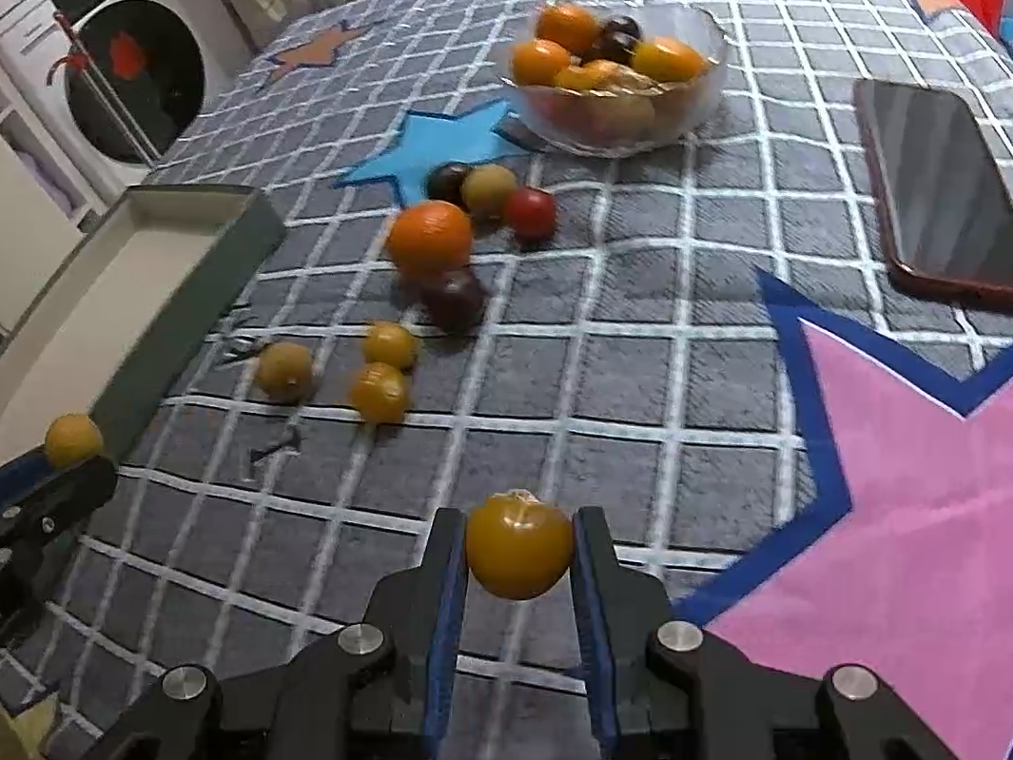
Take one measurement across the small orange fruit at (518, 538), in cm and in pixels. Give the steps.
True size ≈ 2.2 cm
Edge pixels: (518, 490), (518, 601)
Size in the image = 601 - 490 = 111 px
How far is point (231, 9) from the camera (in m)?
1.636
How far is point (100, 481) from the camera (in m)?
0.168
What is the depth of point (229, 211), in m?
0.337
